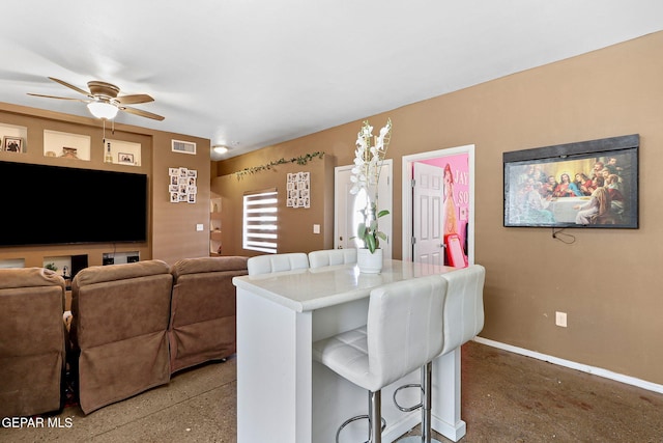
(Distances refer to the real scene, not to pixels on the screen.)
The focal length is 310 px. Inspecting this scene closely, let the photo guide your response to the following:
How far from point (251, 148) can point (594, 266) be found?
5678mm

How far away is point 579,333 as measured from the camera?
269cm

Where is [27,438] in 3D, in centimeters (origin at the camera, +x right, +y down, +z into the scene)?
(-175, 125, 181)

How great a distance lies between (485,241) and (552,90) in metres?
1.50

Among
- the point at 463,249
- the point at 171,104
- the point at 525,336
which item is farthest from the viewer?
the point at 463,249

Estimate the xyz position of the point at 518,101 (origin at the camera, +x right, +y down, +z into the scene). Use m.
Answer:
(1.81, -1.16, 3.03)

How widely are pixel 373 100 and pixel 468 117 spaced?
43.1 inches

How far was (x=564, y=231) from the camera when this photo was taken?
2768mm

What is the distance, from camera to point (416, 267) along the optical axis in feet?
6.98

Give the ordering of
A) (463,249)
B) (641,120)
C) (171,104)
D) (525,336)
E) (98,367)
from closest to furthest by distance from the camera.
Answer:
(98,367)
(641,120)
(525,336)
(171,104)
(463,249)

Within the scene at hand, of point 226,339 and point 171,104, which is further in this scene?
point 171,104

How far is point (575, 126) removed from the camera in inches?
107

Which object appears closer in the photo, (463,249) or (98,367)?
(98,367)

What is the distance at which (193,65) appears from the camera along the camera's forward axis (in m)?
2.93

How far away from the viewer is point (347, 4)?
2.08 m

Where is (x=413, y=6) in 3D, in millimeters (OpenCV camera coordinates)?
(552, -1437, 2104)

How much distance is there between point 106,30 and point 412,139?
10.2 feet

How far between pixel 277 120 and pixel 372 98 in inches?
62.0

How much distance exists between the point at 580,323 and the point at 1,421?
13.8 ft

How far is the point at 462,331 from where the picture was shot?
1.53 metres

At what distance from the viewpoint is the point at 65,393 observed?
2113 millimetres

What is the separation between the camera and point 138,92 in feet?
11.6
